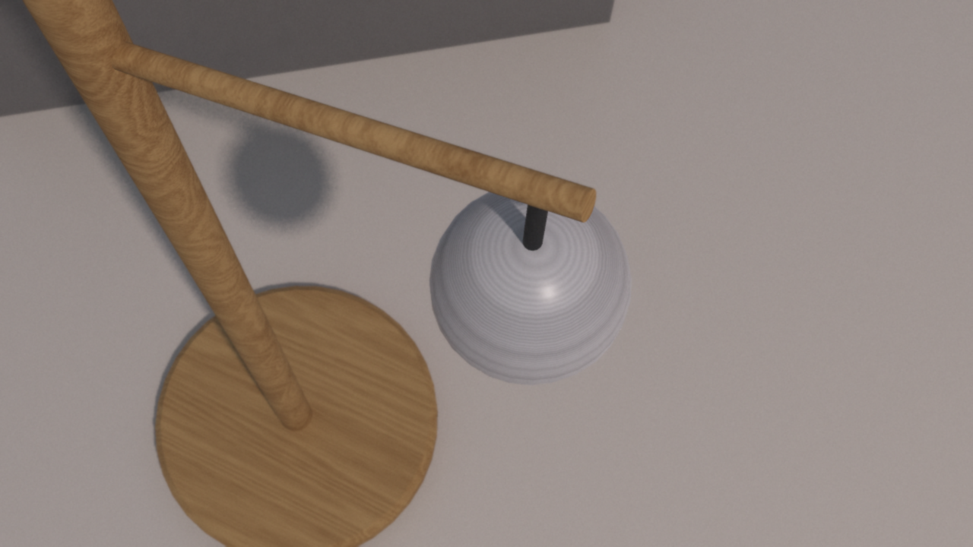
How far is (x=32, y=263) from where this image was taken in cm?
50.7

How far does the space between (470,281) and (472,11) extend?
0.350m

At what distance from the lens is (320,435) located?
46.8 centimetres

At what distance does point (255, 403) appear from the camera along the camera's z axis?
47.2cm

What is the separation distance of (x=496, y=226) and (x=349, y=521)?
0.283m

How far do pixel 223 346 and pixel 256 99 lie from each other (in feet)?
0.988

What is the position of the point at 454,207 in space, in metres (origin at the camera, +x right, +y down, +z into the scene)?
(-0.015, -0.030, 0.521)

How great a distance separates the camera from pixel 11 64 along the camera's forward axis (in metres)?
0.497

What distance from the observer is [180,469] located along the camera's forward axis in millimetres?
462

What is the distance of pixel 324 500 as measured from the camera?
18.06 inches

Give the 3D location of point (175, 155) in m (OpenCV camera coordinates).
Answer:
(-0.067, -0.025, 0.246)

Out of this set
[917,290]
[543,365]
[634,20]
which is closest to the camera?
[543,365]

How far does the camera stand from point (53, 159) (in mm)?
526

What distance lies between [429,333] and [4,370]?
18.2cm

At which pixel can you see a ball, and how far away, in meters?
(528, 292), 0.196 meters

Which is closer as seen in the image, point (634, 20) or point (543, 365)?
point (543, 365)

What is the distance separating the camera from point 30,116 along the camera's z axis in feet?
1.750

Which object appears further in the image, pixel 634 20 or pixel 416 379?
pixel 634 20
